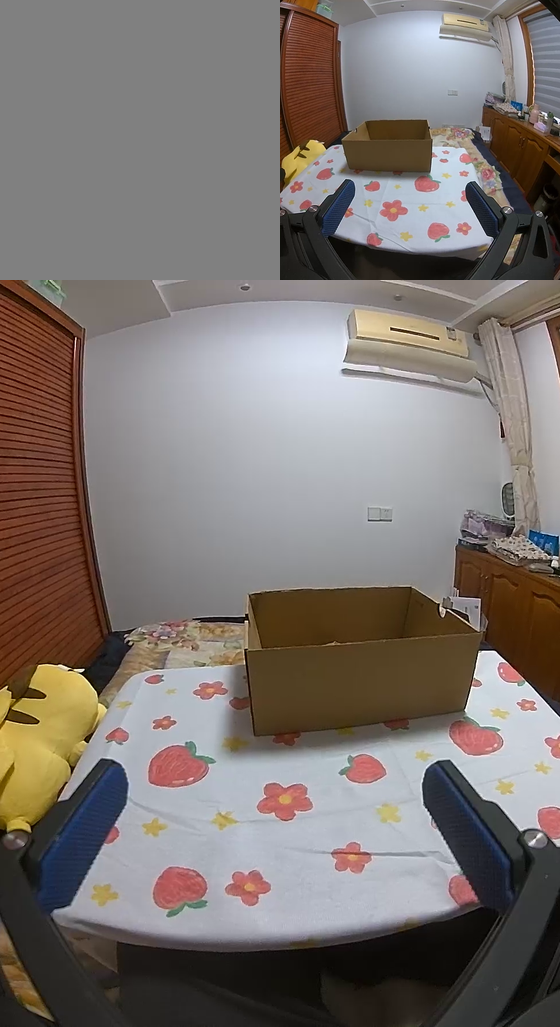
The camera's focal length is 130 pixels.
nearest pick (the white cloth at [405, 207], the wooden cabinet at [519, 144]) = The white cloth
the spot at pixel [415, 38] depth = 171.3 centimeters
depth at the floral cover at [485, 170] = 84.6 centimeters
